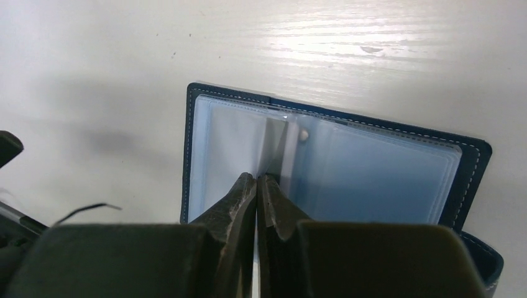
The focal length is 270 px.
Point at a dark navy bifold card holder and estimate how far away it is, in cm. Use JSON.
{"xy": [368, 170], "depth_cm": 13.0}
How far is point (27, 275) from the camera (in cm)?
3.0
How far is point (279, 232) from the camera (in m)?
0.070
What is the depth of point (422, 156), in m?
0.121
